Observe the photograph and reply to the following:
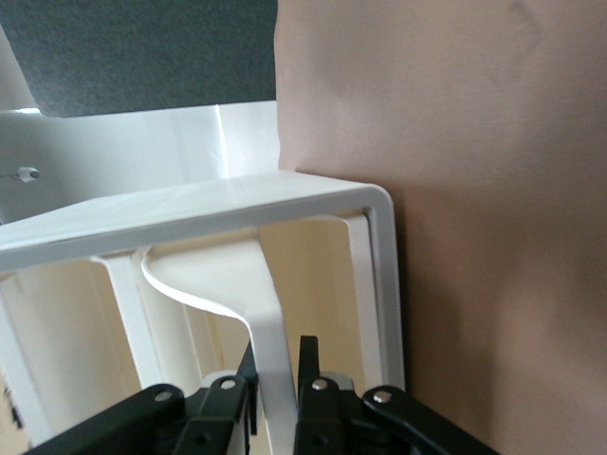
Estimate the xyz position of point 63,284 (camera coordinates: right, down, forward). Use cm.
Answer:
(-16.5, 3.6, 24.8)

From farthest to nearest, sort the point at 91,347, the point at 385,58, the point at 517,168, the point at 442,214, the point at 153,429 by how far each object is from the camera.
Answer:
the point at 91,347 → the point at 385,58 → the point at 442,214 → the point at 517,168 → the point at 153,429

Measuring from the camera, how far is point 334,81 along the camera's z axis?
312 millimetres

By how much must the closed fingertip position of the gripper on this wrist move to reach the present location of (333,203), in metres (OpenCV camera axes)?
(0.025, -0.078, 0.041)

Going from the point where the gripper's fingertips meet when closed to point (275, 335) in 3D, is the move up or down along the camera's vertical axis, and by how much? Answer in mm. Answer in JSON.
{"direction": "up", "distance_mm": 25}

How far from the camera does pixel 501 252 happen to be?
14.3cm

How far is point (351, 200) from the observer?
8.20 inches

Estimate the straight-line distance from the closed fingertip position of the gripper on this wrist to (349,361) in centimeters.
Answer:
13.3

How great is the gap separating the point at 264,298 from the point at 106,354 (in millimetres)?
219

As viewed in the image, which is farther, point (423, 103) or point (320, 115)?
point (320, 115)

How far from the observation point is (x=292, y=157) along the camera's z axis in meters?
0.554

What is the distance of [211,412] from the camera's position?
10.1 cm

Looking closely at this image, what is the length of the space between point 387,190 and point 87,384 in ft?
0.802

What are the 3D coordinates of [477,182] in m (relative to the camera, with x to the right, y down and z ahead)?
(0.071, -0.020, 0.151)

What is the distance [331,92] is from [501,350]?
9.93 inches

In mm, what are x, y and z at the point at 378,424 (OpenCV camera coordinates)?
(21, 56, 106)

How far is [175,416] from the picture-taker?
0.108m

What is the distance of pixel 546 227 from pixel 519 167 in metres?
0.023

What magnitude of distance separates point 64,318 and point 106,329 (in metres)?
0.066

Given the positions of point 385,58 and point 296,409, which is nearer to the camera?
point 296,409

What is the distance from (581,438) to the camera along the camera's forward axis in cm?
11.9

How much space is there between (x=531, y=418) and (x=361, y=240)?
0.119 m

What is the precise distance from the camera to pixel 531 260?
0.422ft

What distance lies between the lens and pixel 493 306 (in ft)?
0.499

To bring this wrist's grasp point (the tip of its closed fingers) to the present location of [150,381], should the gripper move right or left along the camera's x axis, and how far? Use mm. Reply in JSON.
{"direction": "left", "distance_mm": 78}

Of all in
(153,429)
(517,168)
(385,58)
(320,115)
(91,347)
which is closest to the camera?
(153,429)

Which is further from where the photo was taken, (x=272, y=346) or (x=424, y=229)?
(x=424, y=229)
